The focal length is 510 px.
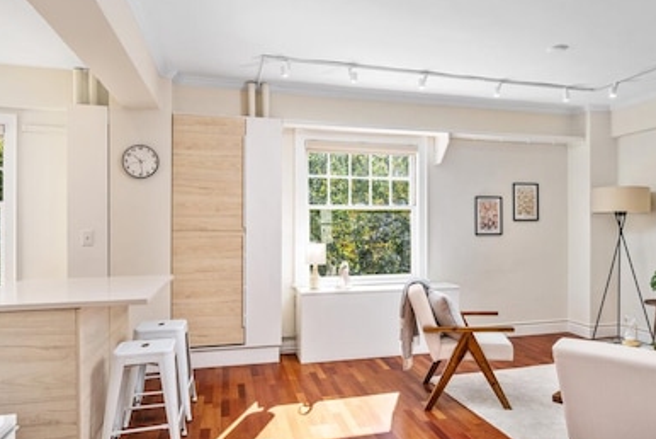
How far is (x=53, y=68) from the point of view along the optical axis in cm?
479

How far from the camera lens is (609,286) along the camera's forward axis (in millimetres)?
5549

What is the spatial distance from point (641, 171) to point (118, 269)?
5.38 meters

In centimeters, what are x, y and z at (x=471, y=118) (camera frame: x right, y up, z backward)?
(159, 111, -549)

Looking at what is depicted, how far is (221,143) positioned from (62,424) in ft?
9.23

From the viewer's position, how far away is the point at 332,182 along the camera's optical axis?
5554 millimetres

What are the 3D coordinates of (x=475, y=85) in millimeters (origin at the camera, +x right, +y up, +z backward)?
(1465, 1317, -4929)

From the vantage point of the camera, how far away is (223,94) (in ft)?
16.5

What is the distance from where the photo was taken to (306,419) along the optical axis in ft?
11.5

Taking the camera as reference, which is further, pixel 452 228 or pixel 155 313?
pixel 452 228

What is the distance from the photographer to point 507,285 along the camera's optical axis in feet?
19.2

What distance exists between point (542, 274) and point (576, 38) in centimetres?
314

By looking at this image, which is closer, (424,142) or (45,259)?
(45,259)

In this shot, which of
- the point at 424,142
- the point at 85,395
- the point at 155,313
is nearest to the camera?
the point at 85,395

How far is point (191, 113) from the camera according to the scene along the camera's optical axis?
493cm

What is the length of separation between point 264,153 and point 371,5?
79.8 inches

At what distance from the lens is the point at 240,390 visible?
418 cm

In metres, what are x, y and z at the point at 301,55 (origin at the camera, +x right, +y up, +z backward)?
(-0.19, 1.33, -4.23)

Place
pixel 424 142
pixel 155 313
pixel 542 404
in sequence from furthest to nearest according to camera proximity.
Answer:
1. pixel 424 142
2. pixel 155 313
3. pixel 542 404

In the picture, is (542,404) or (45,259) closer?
(542,404)

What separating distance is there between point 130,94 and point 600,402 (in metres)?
3.85

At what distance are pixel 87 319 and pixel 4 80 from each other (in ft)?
9.75

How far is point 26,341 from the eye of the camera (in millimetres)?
2594
